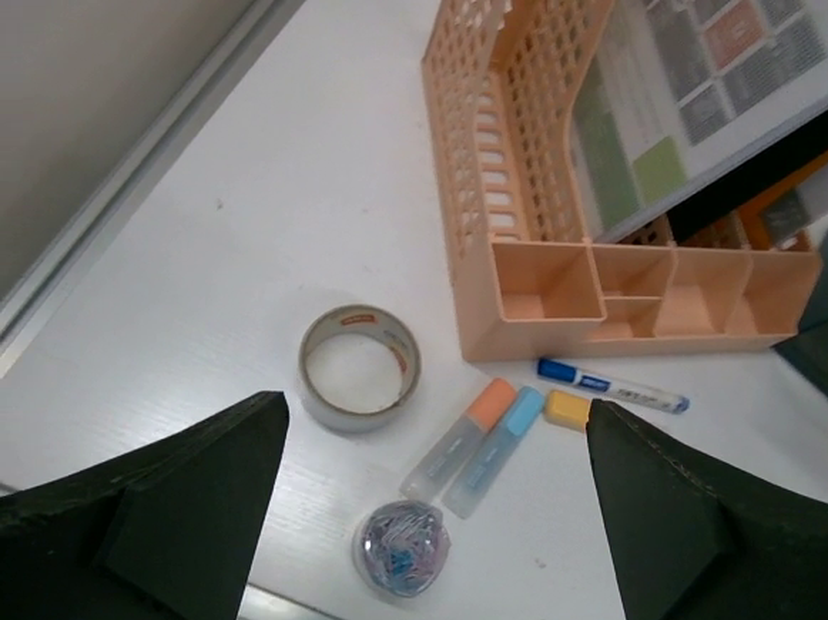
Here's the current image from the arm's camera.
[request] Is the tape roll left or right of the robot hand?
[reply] left
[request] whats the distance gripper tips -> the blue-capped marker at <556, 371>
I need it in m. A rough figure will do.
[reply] 0.33
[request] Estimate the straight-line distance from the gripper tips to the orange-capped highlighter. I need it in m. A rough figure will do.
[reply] 0.28
